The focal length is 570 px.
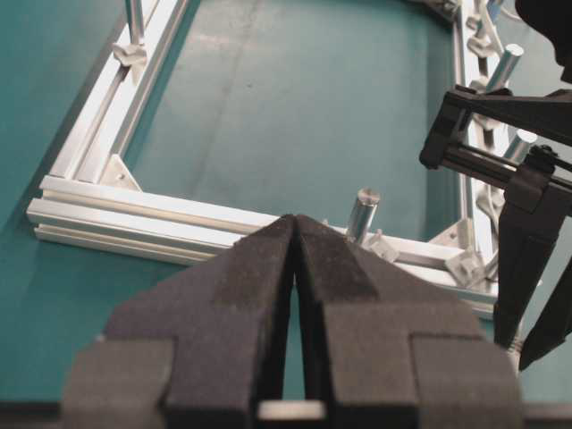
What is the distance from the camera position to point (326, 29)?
510 millimetres

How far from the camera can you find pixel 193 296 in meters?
0.08

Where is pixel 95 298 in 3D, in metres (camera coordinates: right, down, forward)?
(-0.107, 0.052, 0.338)

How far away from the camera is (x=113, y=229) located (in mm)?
340

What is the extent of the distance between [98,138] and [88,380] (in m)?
0.34

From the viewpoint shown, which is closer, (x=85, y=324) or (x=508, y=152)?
(x=85, y=324)

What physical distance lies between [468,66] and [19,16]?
37.8cm

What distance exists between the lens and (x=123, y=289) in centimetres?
34.4

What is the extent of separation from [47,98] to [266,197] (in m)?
0.19

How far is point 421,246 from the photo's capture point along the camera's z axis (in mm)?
350

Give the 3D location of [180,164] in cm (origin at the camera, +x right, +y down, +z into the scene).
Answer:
(-6.7, -3.3, 40.4)

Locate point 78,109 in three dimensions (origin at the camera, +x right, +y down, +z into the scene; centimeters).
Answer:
(-14.8, -7.6, 42.5)

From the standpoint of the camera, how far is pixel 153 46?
43.9cm

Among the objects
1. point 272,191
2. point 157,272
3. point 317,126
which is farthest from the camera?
point 317,126

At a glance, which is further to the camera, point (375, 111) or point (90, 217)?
point (375, 111)

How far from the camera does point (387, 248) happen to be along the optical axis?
343 millimetres

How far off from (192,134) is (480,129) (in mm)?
211

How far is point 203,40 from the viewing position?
0.48m

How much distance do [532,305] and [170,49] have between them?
33.8 cm

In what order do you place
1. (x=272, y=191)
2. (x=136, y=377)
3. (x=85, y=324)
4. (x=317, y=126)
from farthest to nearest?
(x=317, y=126), (x=272, y=191), (x=85, y=324), (x=136, y=377)

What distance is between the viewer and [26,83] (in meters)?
0.44
